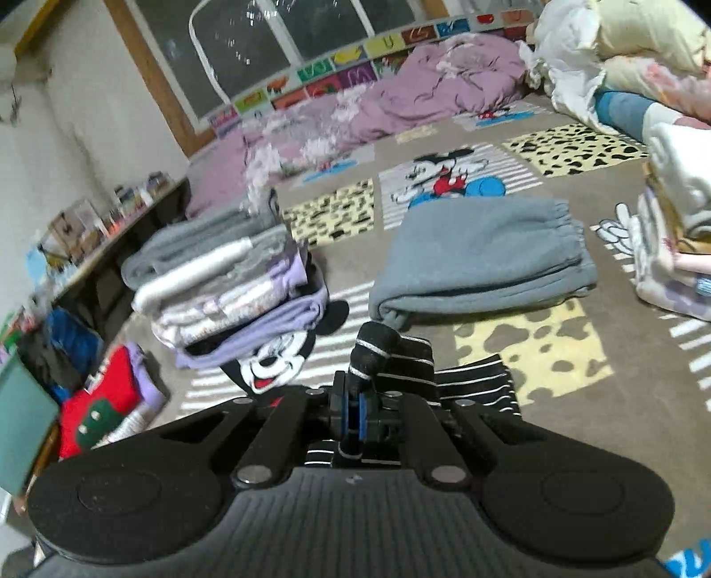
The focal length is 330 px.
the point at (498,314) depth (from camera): 0.32 m.
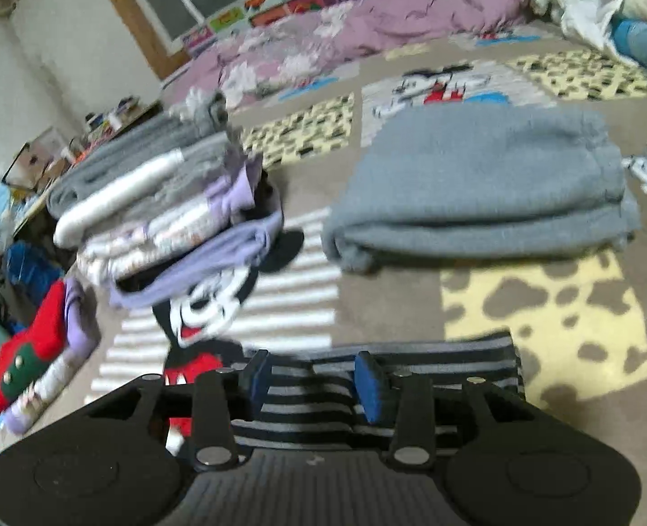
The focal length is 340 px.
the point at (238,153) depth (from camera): 0.34 m.
